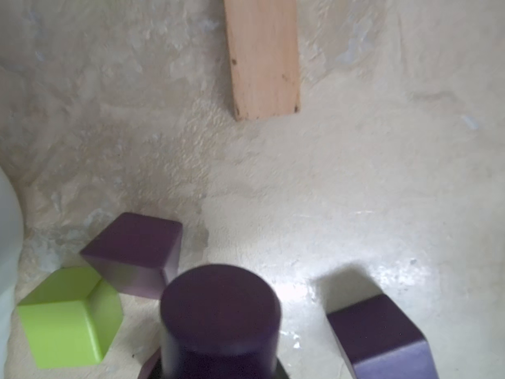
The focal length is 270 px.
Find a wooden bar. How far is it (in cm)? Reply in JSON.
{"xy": [262, 45], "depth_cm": 9.5}
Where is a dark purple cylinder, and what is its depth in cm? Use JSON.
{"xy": [221, 333], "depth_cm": 5.9}
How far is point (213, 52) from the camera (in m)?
0.109
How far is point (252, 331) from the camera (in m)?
0.060
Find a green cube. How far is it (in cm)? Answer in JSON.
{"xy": [70, 316], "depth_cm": 11.0}
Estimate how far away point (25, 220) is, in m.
0.132
